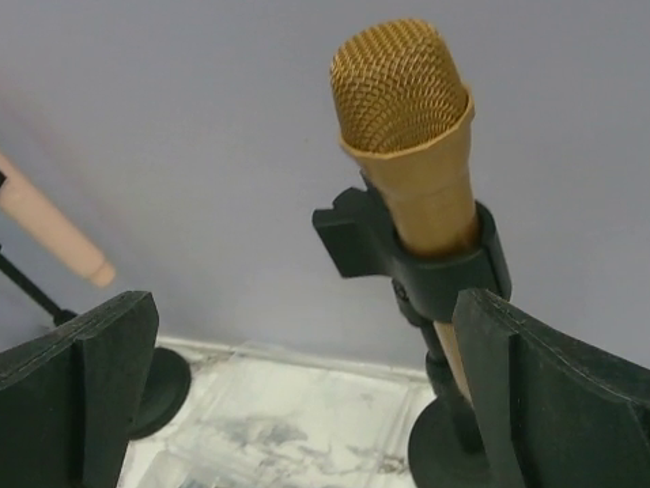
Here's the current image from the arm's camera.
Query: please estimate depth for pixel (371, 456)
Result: 468 mm
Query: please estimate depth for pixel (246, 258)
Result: 467 mm
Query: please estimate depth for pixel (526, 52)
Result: 243 mm
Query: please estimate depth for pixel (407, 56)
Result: 164 mm
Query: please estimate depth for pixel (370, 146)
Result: 179 mm
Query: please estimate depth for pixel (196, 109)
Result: 344 mm
